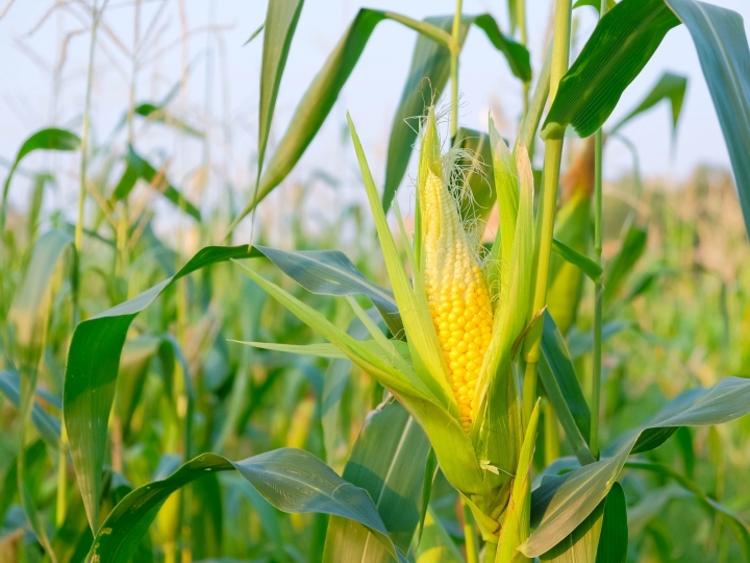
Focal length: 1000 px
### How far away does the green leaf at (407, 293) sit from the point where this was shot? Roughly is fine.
Approx. 22 inches.

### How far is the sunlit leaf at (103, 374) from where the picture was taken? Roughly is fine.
Approx. 27 inches.

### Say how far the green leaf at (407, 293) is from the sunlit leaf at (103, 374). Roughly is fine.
Approx. 10 inches.

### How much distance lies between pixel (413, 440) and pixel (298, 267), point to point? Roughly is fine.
Approx. 6 inches.

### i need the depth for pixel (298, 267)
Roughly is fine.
Approx. 27 inches.

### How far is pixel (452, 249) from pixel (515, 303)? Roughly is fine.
Approx. 2 inches.

